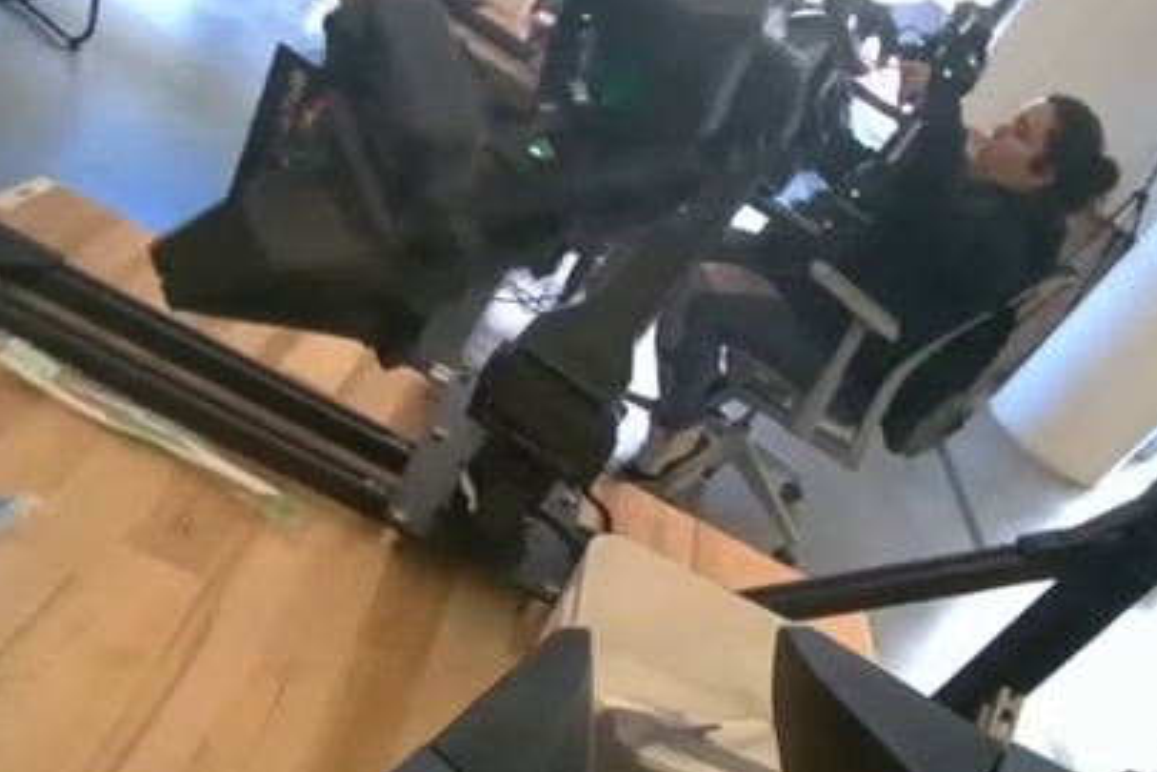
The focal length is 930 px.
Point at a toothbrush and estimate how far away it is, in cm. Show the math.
Position in the image: (32, 367)
Edges: (0, 349), (296, 512)
Size in pixels = sqrt((296 - 0)**2 + (512 - 349)**2) = 338 px
Actual size ~ 19.3 cm
Depth = focal length * actual size / size in pixels = 930 * 19.3 / 338 = 53.1 cm
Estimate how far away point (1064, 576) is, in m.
0.596
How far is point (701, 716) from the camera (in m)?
0.608
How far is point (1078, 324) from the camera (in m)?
4.214
